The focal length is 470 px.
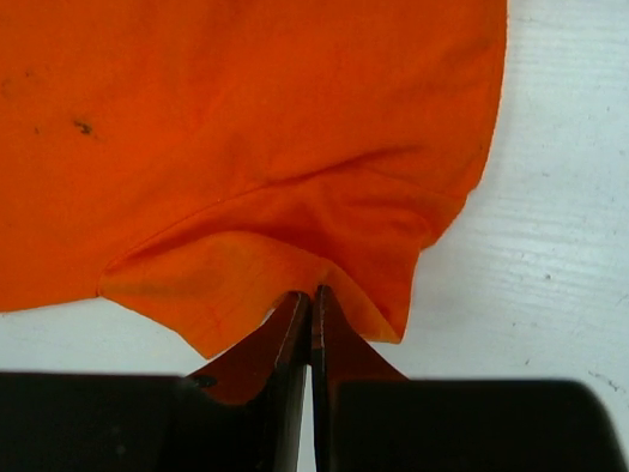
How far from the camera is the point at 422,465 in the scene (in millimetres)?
31

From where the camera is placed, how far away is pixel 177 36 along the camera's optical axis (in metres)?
0.21

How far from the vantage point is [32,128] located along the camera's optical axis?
241mm

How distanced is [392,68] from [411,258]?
0.255ft

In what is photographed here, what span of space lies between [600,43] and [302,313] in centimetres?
15.4

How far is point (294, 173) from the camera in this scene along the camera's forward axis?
197 millimetres

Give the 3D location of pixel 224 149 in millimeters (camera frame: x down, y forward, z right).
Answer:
(-38, 207, -39)

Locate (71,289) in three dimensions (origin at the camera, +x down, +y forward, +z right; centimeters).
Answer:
(3.0, 26.3, -13.4)

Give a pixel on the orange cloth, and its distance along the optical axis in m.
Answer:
[235, 107], 0.201 m

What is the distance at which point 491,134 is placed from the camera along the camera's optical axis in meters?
0.18

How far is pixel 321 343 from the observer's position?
0.321ft

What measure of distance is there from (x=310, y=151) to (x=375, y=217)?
0.04 meters

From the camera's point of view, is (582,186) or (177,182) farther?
(177,182)

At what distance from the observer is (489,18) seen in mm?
170

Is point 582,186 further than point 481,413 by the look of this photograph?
Yes

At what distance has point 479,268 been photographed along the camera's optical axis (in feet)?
0.68

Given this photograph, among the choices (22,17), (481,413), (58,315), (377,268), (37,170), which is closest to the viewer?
(481,413)
